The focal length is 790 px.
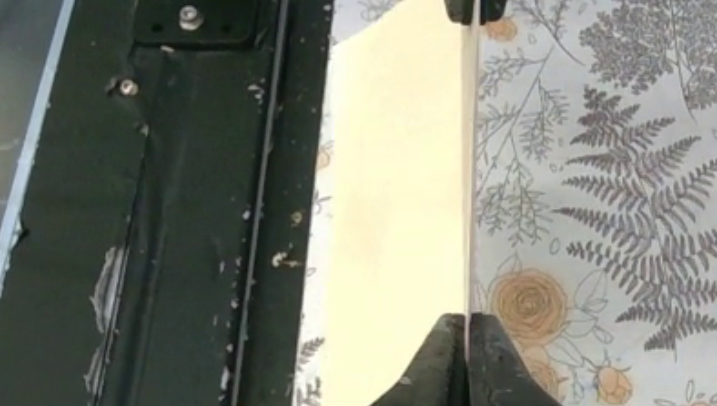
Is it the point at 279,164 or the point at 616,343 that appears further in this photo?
the point at 279,164

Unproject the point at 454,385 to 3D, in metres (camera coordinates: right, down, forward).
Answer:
(0.013, 0.025, 0.107)

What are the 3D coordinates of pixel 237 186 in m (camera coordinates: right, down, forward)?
(-0.063, -0.008, 0.437)

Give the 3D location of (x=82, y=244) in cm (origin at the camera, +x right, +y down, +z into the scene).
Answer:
(-14.0, 2.2, 42.9)

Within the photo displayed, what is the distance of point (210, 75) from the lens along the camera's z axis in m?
0.471

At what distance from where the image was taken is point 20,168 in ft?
1.490

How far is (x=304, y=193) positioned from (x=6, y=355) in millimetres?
165

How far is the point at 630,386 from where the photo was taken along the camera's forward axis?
364mm

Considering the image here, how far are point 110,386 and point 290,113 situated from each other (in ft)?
0.569

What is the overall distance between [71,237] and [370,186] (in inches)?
9.74

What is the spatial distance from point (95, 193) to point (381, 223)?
0.259m

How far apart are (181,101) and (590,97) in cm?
23.2

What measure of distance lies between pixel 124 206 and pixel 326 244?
0.109 m

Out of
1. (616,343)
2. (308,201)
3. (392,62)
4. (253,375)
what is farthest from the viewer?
(308,201)

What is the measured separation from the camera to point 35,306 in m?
0.416

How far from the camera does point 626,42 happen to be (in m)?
0.452

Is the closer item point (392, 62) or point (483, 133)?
point (392, 62)

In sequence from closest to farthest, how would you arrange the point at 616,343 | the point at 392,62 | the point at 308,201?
1. the point at 392,62
2. the point at 616,343
3. the point at 308,201

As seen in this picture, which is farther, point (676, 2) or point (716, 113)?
point (676, 2)

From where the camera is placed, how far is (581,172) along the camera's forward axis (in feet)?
1.370

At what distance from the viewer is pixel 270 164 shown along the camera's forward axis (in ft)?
1.467

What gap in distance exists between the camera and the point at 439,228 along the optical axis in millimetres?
200

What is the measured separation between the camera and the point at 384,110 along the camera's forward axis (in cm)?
23.5
